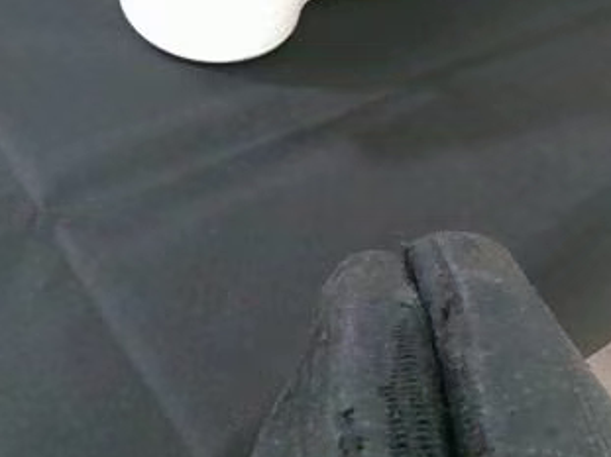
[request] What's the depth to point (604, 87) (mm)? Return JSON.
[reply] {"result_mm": 253}
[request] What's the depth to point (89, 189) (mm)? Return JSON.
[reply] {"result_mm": 191}
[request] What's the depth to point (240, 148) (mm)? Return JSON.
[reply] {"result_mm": 208}
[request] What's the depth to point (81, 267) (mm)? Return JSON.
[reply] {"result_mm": 181}
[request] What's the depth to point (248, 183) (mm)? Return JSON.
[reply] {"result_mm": 202}
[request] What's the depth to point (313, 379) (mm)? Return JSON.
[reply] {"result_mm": 73}
